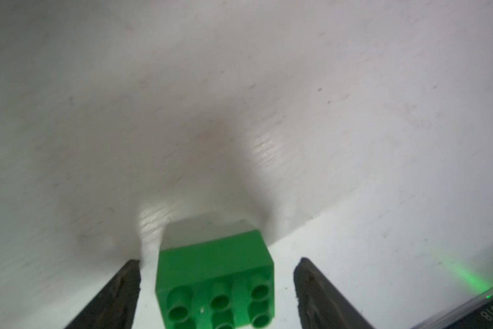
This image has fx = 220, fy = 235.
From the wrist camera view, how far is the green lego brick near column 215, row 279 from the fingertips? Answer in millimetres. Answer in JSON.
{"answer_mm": 12}

